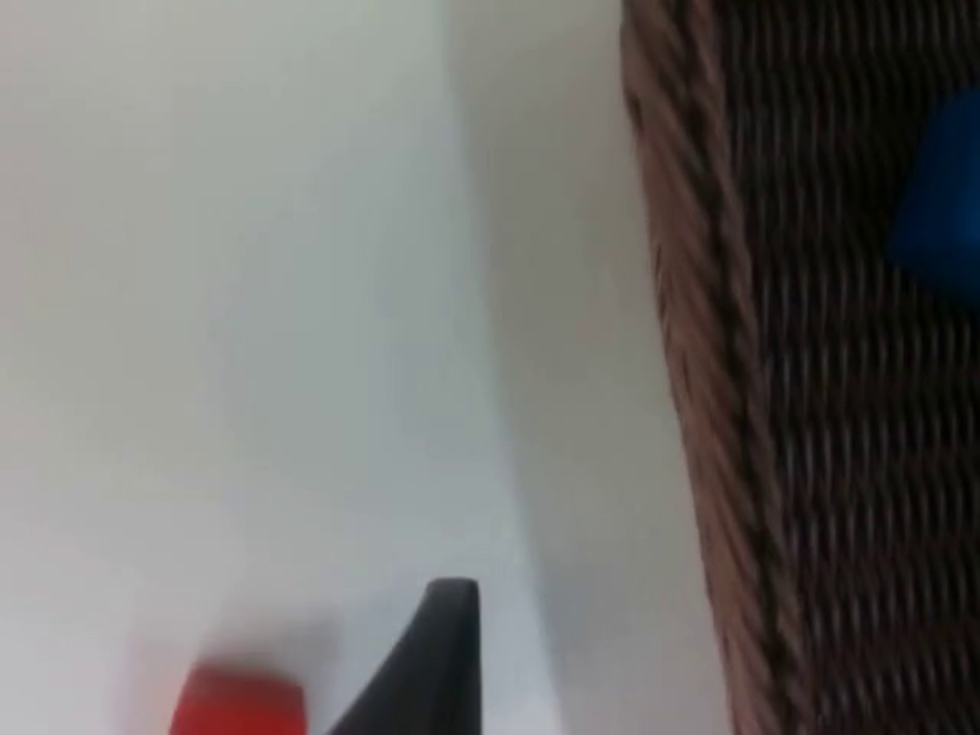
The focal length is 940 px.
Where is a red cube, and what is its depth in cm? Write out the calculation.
Position in the image: (236, 705)
Edge pixels: (178, 700), (303, 700)
Apparent size = 303 - 178 = 125 px
Physical size ~ 3.0 cm
Distance from the camera = focal length * physical size / apparent size = 940 * 3.0 / 125 = 22.6 cm
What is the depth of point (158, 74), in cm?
23.2
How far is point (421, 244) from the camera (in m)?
0.245
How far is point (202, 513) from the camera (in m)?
0.232
